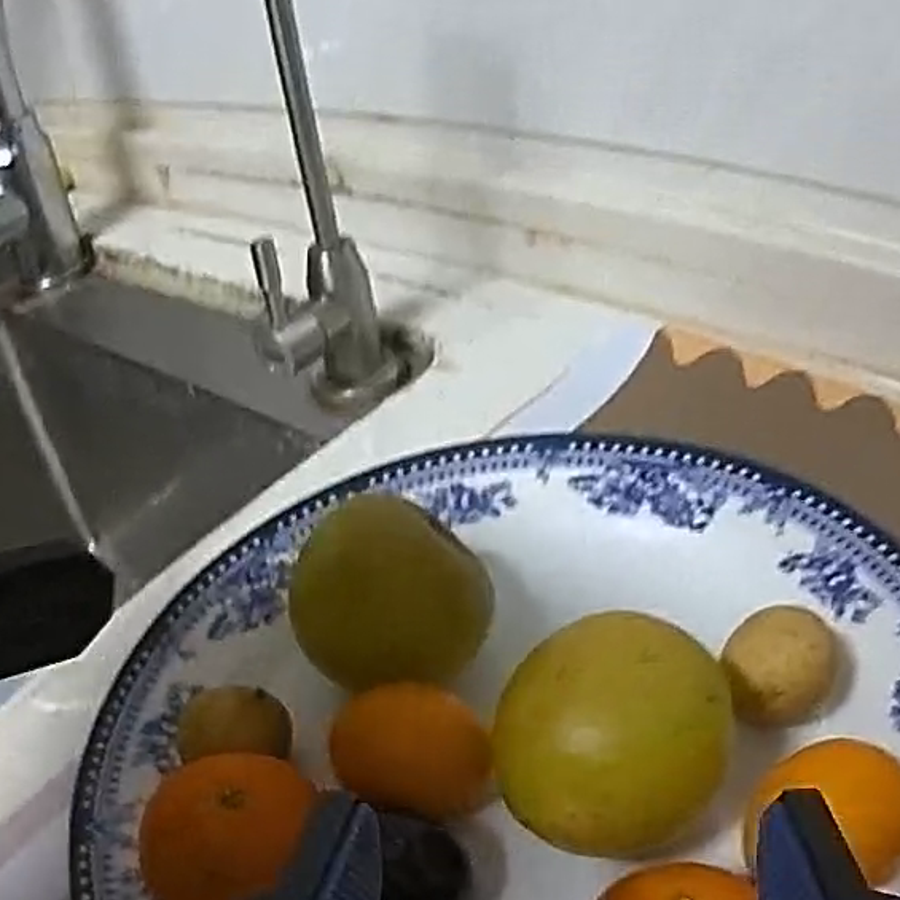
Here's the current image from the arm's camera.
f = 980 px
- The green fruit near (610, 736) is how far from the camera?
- 18.0 cm.
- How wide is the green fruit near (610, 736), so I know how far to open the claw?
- 4.6 cm.
